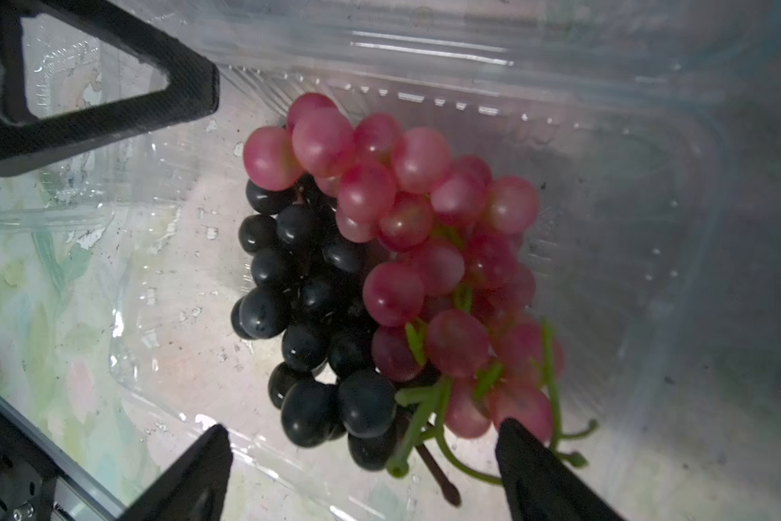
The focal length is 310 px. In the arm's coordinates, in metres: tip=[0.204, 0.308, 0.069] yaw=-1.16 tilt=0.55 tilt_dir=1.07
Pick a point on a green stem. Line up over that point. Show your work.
Green stem: at (442, 386)
Going straight down, the gripper lands at: (354, 431)
Error right in the image ≈ 0.025 m
Error up in the image ≈ 0.014 m
Image right, in the arm's axes = (cos(yaw), sin(yaw)) = (cos(-1.16), sin(-1.16)) = (0.399, -0.917)
Image up, in the arm's axes = (-sin(yaw), cos(yaw)) = (0.917, 0.399)
Move = error right × image right + error up × image up = 0.025 × (0.399, -0.917) + 0.014 × (0.917, 0.399) = (0.023, -0.017) m
Target = tip + move = (0.204, 0.308) + (0.023, -0.017) = (0.227, 0.291) m
Length of the move = √(0.023² + (-0.017)²) = 0.029 m
Already lined up (within 0.02 m)? 0.029 ≥ 0.02, so no
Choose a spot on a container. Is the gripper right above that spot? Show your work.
Container: at (560, 68)
Going straight down, the gripper lands at: (354, 431)
Error right in the image ≈ 0.063 m
Error up in the image ≈ 0.117 m
Image right, in the arm's axes = (cos(yaw), sin(yaw)) = (cos(-1.16), sin(-1.16)) = (0.399, -0.917)
Image up, in the arm's axes = (-sin(yaw), cos(yaw)) = (0.917, 0.399)
Move = error right × image right + error up × image up = 0.063 × (0.399, -0.917) + 0.117 × (0.917, 0.399) = (0.132, -0.011) m
Target = tip + move = (0.204, 0.308) + (0.132, -0.011) = (0.336, 0.297) m
Length of the move = √(0.132² + (-0.011)²) = 0.132 m
Lined up (within 0.02 m)? 0.132 ≥ 0.02, so no
